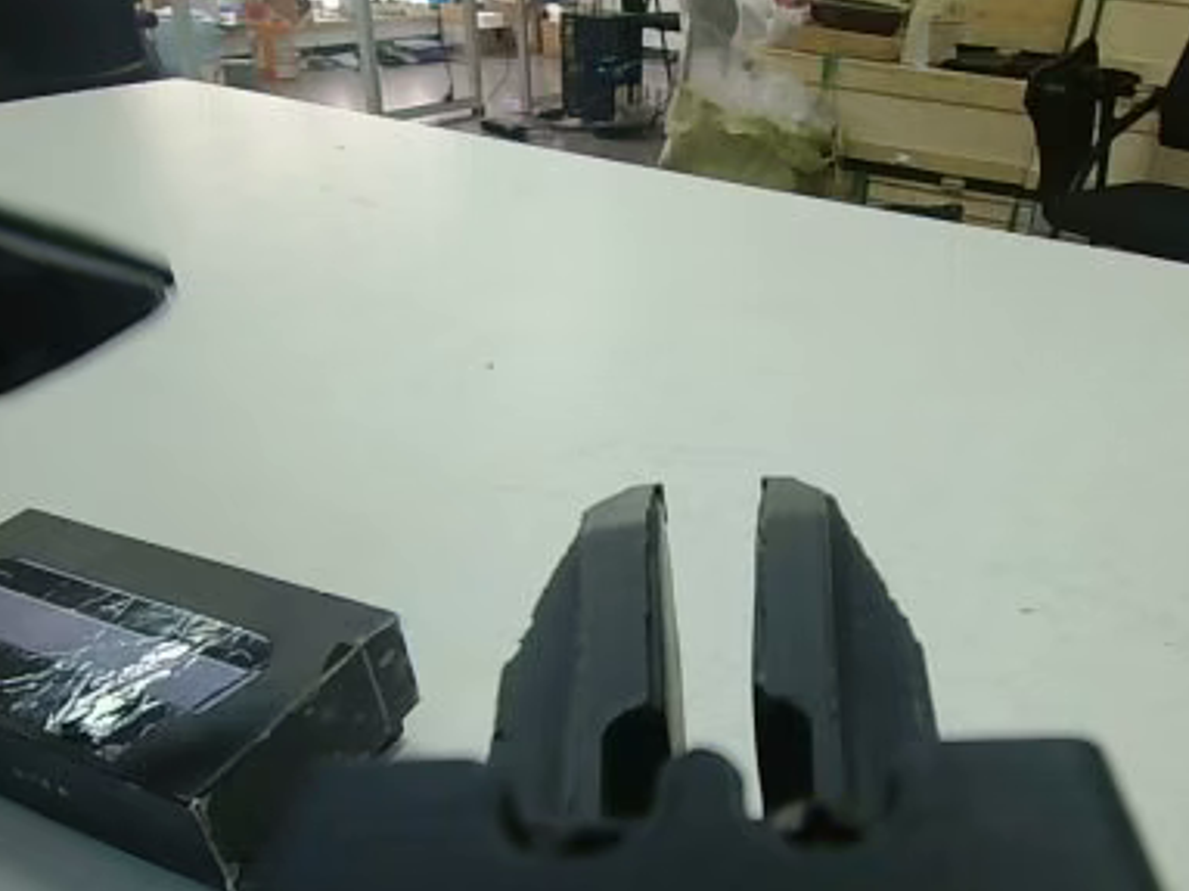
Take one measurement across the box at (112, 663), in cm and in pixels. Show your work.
Physical span ≈ 6.1 cm
Opposite edges: (51, 817), (158, 549)
Span in the image = √((158 - 51)² + (817 - 549)²) = 289 px
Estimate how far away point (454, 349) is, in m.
0.398
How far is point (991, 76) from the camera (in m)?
2.596
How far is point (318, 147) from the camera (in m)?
0.712
